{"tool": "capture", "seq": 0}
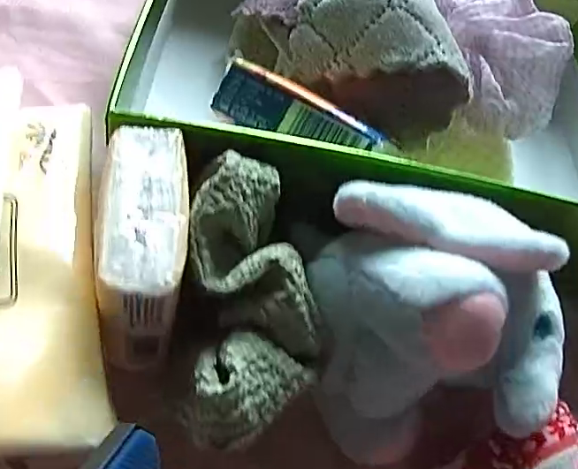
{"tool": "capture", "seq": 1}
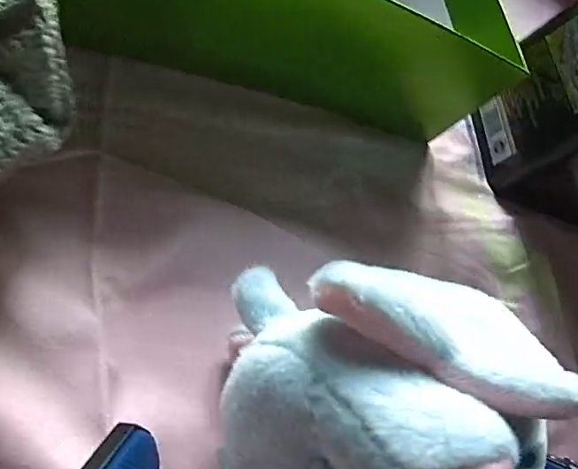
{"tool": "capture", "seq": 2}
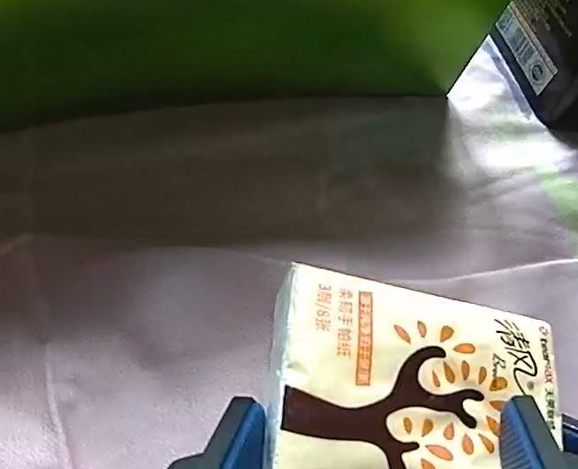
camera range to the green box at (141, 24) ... 6 inches.
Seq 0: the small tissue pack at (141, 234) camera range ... 6 inches.
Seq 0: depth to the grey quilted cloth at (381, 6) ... 9 inches.
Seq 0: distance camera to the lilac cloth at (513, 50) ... 9 inches.
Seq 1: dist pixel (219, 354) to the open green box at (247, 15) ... 5 inches.
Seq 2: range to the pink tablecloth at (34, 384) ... 5 inches.
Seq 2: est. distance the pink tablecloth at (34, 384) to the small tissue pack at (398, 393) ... 4 inches.
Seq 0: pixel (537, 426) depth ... 6 inches.
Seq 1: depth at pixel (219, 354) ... 7 inches.
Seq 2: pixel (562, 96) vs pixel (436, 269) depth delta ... 2 inches.
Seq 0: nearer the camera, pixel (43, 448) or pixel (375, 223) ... Pixel (43, 448).
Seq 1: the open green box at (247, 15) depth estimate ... 8 inches.
